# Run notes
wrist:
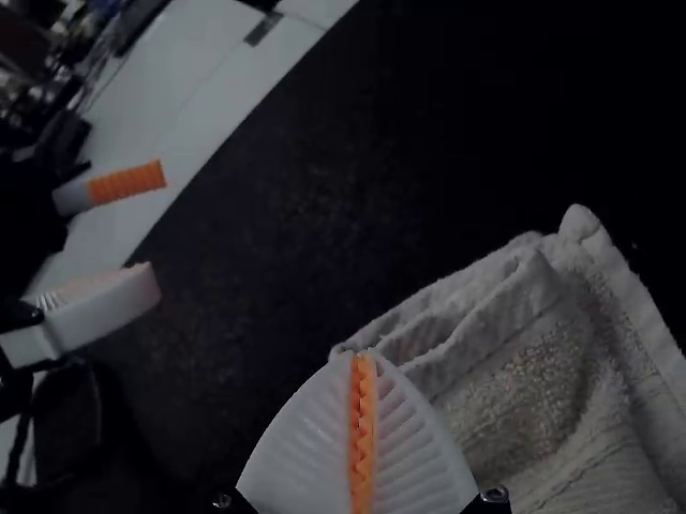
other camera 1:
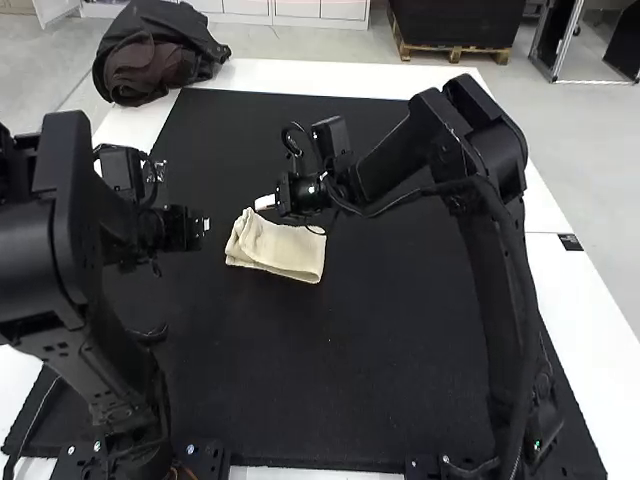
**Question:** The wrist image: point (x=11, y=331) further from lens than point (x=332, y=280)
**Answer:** No.

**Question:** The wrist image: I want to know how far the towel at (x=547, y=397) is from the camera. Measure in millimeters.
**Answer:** 152 mm.

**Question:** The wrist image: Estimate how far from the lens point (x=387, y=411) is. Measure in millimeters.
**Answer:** 116 mm.

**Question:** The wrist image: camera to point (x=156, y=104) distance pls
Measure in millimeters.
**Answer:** 663 mm.

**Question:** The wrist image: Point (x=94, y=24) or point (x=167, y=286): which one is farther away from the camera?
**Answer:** Point (x=94, y=24).

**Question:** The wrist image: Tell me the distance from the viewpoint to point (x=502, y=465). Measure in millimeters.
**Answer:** 154 mm.

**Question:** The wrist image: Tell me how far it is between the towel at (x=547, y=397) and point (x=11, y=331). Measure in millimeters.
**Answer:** 163 mm.

